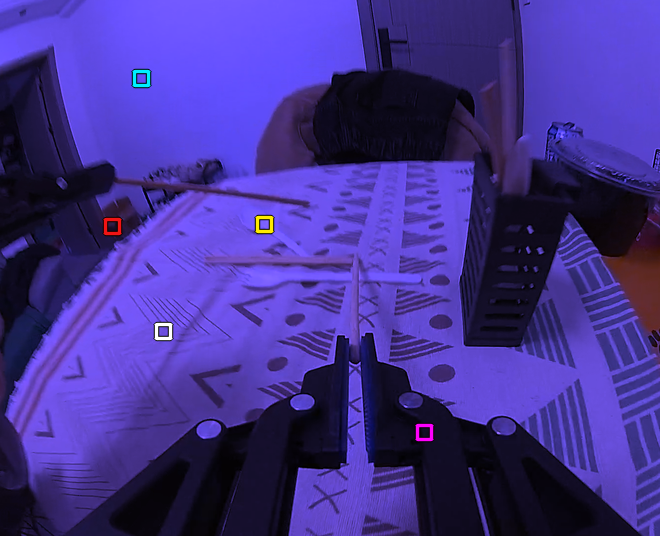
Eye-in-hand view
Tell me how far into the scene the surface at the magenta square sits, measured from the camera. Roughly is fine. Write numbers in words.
seven centimetres
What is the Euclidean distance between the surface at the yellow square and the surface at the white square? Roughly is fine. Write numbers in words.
nineteen centimetres
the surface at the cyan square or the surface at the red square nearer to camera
the surface at the cyan square
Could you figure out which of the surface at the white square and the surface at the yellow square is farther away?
the surface at the yellow square
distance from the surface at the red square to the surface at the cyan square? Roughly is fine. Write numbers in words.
one hundred thirty centimetres
